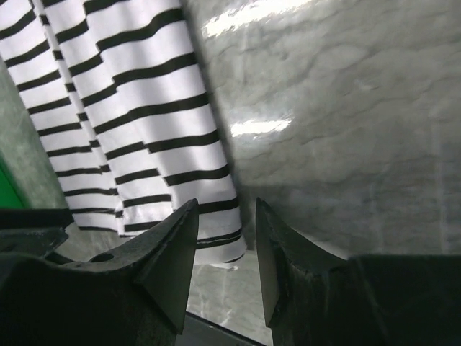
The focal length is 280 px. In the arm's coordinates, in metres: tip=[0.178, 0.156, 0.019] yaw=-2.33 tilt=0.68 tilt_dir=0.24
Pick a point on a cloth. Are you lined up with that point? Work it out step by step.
Cloth: pixel (127, 54)
Where the gripper would land if lowered straight down: (230, 202)
Offset right in the image ≈ -0.059 m
Offset up in the image ≈ 0.071 m
Image right, in the arm's axes = (cos(yaw), sin(yaw)) = (cos(-2.33), sin(-2.33)) = (-0.688, -0.725)
Image up, in the arm's axes = (-sin(yaw), cos(yaw)) = (0.725, -0.688)
Move = offset right · image right + offset up · image up = -0.059 · (-0.688, -0.725) + 0.071 · (0.725, -0.688) = (0.092, -0.006) m
Goal = tip + move = (0.178, 0.156) + (0.092, -0.006) = (0.270, 0.150) m
Distance to move = √(0.092² + (-0.006)²) = 0.092 m
Lined up (within 0.02 m)? 0.092 ≥ 0.02, so no
